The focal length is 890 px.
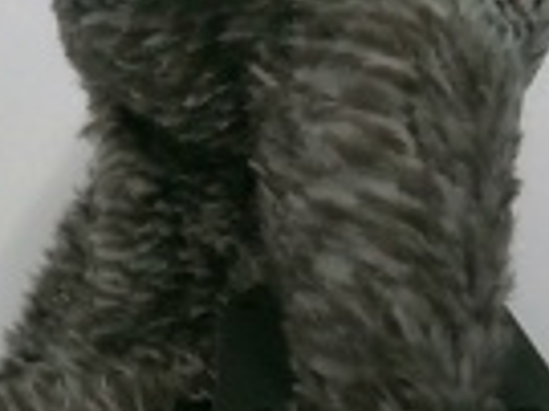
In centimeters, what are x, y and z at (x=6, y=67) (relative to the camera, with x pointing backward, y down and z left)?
(-16.5, -2.5, 4.9)

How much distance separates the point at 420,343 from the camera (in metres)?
0.074

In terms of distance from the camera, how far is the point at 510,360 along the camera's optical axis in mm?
87

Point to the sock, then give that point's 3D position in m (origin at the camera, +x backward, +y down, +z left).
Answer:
[376, 274], at (-0.075, 0.006, -0.009)

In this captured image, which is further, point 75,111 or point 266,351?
point 75,111

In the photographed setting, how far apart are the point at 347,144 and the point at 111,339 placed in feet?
0.180

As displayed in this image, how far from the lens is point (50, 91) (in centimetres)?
16.1

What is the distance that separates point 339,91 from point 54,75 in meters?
0.098

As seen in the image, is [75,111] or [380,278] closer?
[380,278]

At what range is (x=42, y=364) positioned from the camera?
121mm

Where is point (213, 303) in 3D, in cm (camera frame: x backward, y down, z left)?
(-11.2, 1.3, 0.8)

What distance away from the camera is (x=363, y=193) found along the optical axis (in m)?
0.076

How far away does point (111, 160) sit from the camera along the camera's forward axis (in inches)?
4.16

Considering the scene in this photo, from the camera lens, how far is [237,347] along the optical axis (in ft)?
0.297

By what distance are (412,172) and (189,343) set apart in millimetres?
50

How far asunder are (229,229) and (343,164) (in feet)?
0.109

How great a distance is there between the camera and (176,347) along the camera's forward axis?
0.377 feet
